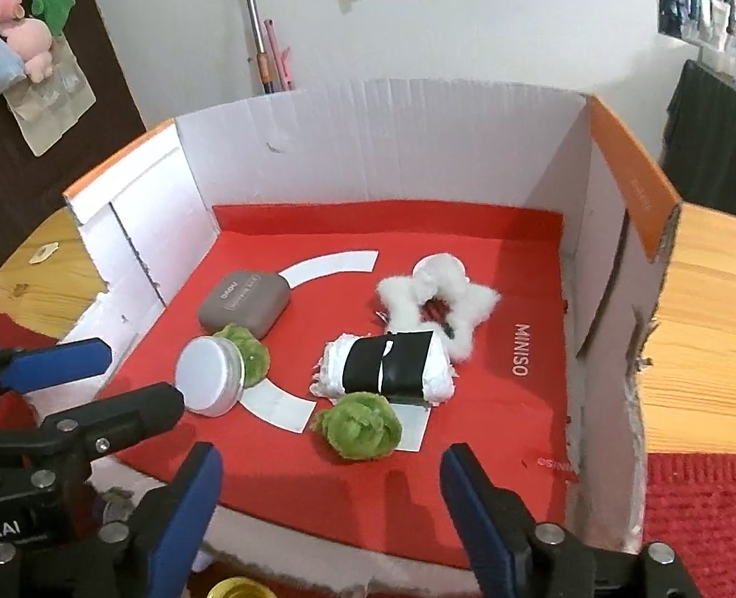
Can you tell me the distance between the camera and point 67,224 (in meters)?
0.460

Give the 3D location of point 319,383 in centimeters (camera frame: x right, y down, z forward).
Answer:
(-2.3, 4.0, 19.0)

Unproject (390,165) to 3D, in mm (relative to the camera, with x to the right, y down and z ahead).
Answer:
(15, -85, 253)

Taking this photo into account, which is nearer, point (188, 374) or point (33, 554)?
point (33, 554)

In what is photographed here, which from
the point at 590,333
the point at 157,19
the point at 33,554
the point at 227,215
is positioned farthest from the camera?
the point at 157,19

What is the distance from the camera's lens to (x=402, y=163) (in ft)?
0.820

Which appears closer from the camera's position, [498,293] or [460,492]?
[460,492]

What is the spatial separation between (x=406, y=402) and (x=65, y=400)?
19.1 centimetres

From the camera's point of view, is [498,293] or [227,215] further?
[227,215]

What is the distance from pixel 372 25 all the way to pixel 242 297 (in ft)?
3.571

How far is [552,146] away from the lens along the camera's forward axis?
0.680ft

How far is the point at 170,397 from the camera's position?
131 millimetres

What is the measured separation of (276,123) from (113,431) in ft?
0.709

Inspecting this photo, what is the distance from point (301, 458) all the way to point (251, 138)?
0.211 meters

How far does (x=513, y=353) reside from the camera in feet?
0.653

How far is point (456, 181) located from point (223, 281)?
15.7cm

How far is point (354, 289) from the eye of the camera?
25.3cm

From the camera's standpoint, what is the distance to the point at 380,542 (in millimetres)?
136

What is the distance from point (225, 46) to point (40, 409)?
131.6 cm

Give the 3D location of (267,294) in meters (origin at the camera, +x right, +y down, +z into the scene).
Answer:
(-0.057, -0.003, 0.233)

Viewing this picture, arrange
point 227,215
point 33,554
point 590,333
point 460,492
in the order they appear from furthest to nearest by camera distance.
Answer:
point 227,215 > point 590,333 > point 460,492 > point 33,554

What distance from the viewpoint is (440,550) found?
13.0 cm

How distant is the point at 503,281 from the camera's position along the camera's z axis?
0.236 meters
